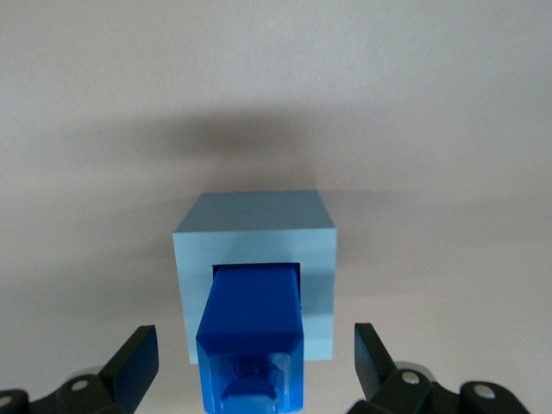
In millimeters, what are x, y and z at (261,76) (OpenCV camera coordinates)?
(-13, -93, 235)

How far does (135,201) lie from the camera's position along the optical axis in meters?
0.259

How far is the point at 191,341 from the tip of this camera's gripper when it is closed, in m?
0.078

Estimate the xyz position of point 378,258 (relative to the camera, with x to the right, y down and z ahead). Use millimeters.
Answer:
(83, 43, 281)

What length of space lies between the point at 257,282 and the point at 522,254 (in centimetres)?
24.6

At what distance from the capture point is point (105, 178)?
0.252 m

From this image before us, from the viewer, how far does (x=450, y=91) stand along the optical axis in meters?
0.243

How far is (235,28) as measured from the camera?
8.86 inches

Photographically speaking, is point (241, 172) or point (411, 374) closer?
point (411, 374)

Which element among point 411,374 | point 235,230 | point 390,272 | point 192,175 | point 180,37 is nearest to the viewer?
point 411,374

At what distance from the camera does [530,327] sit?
307 mm

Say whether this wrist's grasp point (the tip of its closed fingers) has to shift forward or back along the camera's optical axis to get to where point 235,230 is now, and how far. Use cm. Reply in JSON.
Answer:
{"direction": "forward", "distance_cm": 3.2}

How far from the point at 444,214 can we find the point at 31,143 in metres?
0.324

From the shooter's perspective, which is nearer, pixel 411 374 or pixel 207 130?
pixel 411 374

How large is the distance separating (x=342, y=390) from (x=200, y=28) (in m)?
0.334

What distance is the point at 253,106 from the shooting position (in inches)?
9.49

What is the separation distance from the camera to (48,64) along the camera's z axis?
0.746ft

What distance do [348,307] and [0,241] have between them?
0.292 metres

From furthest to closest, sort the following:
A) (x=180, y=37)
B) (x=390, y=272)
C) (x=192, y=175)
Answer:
(x=390, y=272)
(x=192, y=175)
(x=180, y=37)

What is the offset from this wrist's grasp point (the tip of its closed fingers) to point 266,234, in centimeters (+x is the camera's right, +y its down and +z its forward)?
(0.2, -3.8, 3.2)

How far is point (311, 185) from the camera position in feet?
0.857

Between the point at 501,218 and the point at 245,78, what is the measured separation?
0.236 meters

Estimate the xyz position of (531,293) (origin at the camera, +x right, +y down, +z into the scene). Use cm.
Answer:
(22.7, 7.8, 29.7)

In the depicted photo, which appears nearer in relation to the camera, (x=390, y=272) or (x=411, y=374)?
(x=411, y=374)

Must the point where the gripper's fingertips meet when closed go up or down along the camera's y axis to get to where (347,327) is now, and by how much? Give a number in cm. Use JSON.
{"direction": "down", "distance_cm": 5.5}

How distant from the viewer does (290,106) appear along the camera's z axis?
0.242 meters

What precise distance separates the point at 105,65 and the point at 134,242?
0.438ft
